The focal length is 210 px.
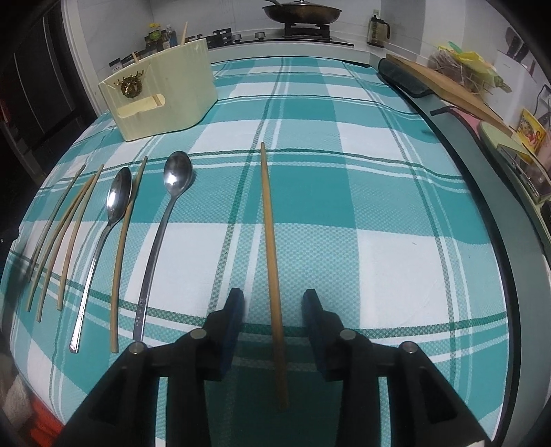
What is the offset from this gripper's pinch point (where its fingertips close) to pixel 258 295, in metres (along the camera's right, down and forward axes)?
(-0.010, 0.001, 0.006)

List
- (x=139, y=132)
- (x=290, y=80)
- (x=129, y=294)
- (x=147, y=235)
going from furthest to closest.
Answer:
(x=290, y=80)
(x=139, y=132)
(x=147, y=235)
(x=129, y=294)

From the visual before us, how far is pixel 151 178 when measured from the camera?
208 millimetres

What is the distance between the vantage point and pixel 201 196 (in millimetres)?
185

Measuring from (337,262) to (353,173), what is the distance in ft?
0.316

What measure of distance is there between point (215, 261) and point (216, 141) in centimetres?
15.8

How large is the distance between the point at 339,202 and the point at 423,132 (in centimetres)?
23.7

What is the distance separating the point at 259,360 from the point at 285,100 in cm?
34.0

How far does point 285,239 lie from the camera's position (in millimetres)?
156

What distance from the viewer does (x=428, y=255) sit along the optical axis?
13.7 cm

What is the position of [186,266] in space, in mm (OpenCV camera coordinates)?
(-64, 21, 150)

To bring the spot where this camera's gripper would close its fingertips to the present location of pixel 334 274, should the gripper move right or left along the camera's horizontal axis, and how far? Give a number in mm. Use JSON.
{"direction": "right", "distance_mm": 41}

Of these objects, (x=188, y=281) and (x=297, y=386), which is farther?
(x=188, y=281)

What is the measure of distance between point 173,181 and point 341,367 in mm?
197

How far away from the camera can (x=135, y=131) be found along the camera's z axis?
254 millimetres

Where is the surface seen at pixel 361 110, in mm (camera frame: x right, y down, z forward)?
(138, -197, 262)

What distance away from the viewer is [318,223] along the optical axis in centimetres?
16.1

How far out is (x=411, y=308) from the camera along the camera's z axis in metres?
0.119

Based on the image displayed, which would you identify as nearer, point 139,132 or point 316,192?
point 316,192

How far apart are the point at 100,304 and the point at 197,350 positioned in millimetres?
138

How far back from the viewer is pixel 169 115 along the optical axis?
0.235m

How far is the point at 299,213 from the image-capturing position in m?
0.167

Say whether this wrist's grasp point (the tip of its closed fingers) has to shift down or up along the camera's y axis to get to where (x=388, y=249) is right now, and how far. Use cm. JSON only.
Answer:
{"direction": "up", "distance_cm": 2.8}

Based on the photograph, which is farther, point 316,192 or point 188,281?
point 316,192

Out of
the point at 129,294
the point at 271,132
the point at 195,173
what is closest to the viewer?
the point at 129,294

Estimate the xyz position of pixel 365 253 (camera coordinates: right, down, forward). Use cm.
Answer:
(6.9, 1.1, 14.4)

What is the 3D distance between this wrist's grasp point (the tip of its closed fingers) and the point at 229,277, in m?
0.035
